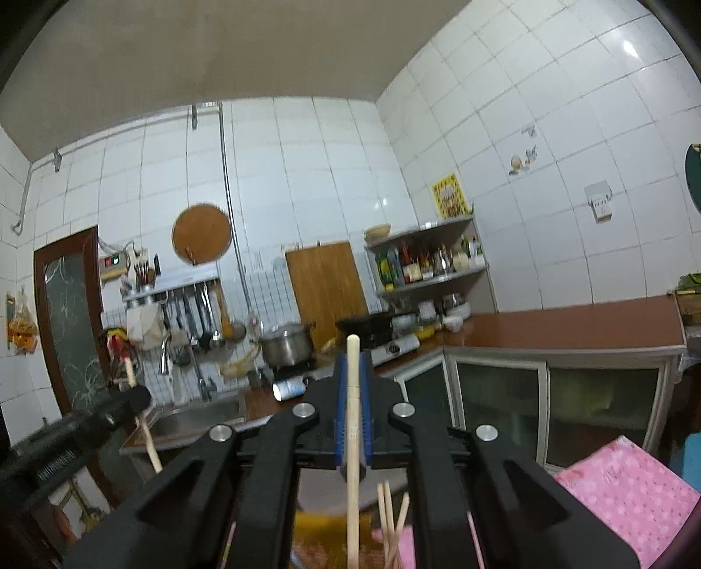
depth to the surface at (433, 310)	174 centimetres.
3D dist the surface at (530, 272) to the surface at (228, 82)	230 centimetres.
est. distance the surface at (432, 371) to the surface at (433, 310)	60 centimetres.
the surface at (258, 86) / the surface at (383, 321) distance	185 centimetres.
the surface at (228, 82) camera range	132 centimetres.
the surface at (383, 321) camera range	133 centimetres.
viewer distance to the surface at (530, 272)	129 centimetres.
